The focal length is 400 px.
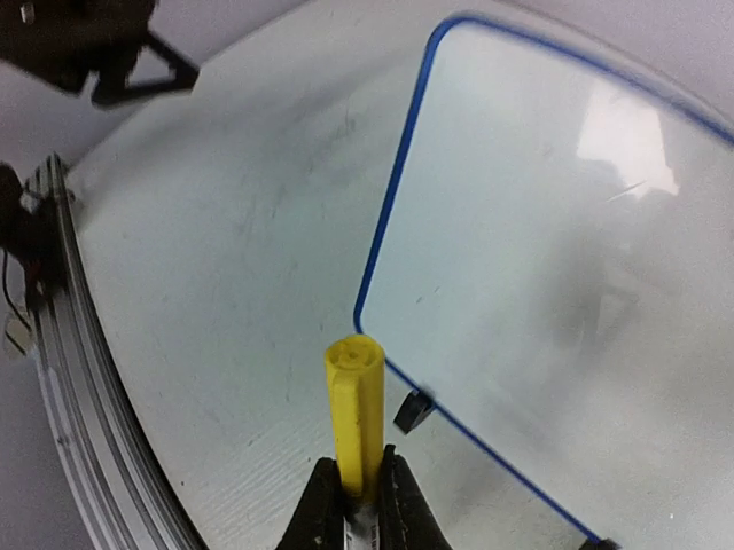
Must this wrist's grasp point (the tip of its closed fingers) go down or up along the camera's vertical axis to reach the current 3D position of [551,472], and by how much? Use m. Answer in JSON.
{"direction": "down", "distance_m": 0.061}

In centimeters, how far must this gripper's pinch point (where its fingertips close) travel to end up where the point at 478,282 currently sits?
11.8

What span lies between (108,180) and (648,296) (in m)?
0.601

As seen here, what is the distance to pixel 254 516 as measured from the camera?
0.246 metres

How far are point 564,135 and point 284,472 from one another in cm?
26.9

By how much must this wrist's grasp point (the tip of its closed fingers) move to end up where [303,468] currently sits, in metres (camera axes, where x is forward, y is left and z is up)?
(0.163, 0.042, -0.086)

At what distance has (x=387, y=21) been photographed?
0.508 m

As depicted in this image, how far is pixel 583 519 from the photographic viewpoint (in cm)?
17.7

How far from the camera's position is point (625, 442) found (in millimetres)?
149

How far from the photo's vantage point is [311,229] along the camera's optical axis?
35.0cm

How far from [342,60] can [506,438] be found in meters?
0.479

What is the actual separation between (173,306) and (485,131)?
0.310 m

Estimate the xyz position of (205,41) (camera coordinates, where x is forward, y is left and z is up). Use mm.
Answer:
(563, 263, 402)

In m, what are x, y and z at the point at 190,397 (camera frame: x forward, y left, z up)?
(0.299, 0.140, -0.102)

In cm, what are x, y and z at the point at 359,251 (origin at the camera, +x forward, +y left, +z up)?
(32.9, 0.0, 2.0)

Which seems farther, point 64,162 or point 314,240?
point 64,162

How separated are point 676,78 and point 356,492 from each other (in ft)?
2.029

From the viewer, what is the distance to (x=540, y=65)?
128 mm

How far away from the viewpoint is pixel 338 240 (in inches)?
13.34

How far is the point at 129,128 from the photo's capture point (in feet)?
1.733

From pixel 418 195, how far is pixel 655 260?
117mm

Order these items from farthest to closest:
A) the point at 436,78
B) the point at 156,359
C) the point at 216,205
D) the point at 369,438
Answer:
the point at 216,205
the point at 156,359
the point at 436,78
the point at 369,438

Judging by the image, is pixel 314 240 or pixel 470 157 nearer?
pixel 470 157

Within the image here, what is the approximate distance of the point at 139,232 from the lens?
15.86 inches

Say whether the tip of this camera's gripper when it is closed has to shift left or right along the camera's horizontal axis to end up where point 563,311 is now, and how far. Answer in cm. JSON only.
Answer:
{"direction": "right", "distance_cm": 8.8}

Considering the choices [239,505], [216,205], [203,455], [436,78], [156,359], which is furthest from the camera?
[216,205]
